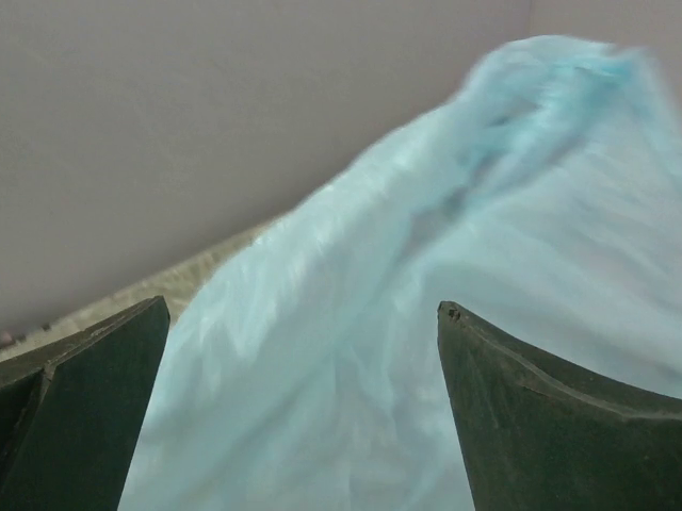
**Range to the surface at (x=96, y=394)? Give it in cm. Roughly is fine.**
10

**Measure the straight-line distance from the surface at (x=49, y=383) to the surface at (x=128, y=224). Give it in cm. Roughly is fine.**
44

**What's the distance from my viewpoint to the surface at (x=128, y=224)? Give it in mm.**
480

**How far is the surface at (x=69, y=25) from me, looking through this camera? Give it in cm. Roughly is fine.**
33

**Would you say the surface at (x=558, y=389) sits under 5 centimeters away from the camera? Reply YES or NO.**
NO

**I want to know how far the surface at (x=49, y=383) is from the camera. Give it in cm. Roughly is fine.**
8

